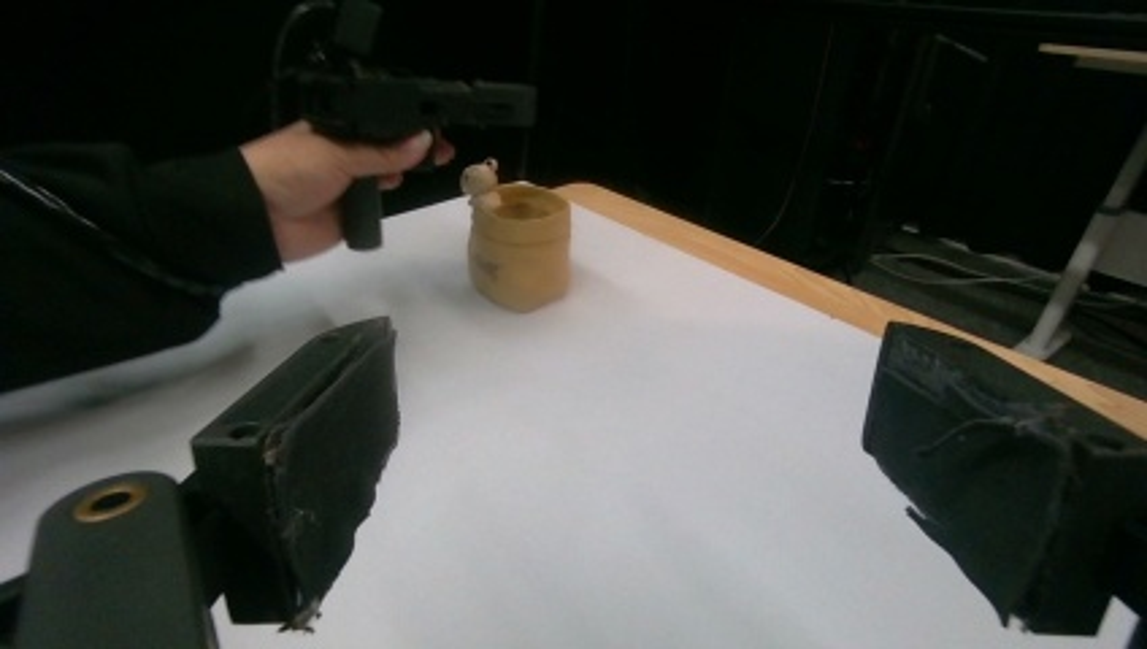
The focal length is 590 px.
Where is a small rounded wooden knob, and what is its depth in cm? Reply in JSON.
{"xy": [480, 177], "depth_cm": 42.9}
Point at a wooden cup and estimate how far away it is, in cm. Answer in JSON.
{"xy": [518, 244], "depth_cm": 42.3}
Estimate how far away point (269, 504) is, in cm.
6.4
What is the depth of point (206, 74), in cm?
72.5
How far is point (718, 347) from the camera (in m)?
0.417
